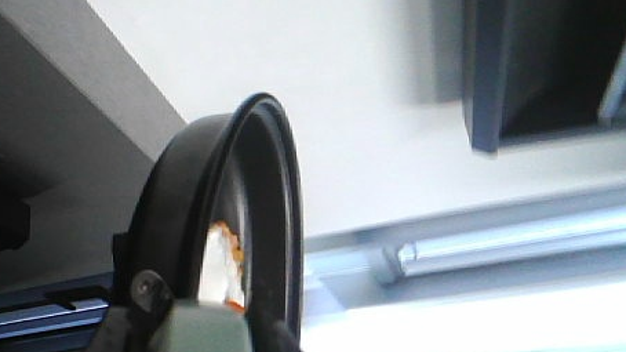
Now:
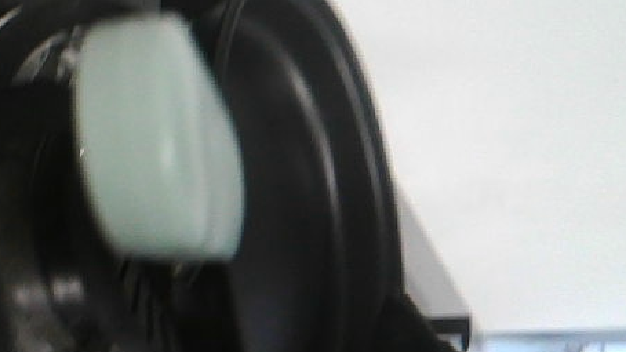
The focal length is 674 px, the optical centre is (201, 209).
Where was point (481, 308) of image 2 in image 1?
hidden
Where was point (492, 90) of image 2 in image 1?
out of view
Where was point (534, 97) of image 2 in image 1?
out of view
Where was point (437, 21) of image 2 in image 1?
out of view
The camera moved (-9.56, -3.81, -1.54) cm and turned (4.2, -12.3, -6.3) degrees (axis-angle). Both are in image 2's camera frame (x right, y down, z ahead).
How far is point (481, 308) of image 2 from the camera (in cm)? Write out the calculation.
In image 1: hidden, so can't triangulate
Estimated depth ≈ 111.7 cm
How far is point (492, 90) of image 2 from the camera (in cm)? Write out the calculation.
In image 1: out of view, so can't triangulate
Estimated depth ≈ 58.7 cm
